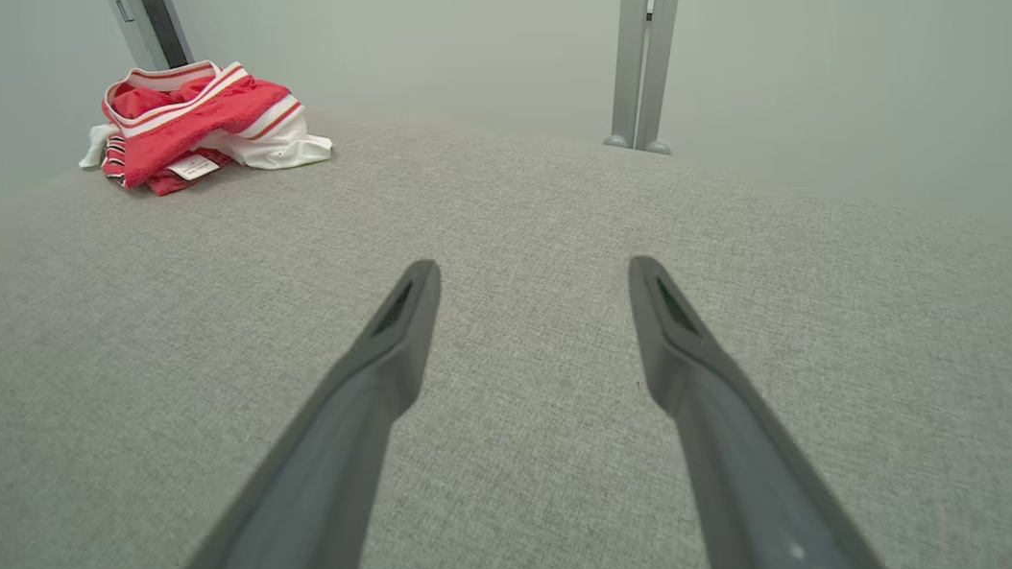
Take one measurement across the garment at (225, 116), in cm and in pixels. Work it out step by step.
True size ≈ 16.6 cm
Endpoints: (118, 130), (303, 106)
Size in pixels = √((303 − 118)² + (130 − 106)²) = 187 px
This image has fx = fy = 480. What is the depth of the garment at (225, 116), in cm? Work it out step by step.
Distance from the camera = focal length × true size ÷ size in pixels = 480 × 16.6 ÷ 187 = 42.6 cm
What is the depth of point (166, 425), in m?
0.210
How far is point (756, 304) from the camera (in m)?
0.244
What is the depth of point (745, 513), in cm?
5.7
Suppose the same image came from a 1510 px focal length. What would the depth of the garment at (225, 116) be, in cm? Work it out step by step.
Distance from the camera = focal length × true size ÷ size in pixels = 1510 × 16.6 ÷ 187 = 134.0 cm
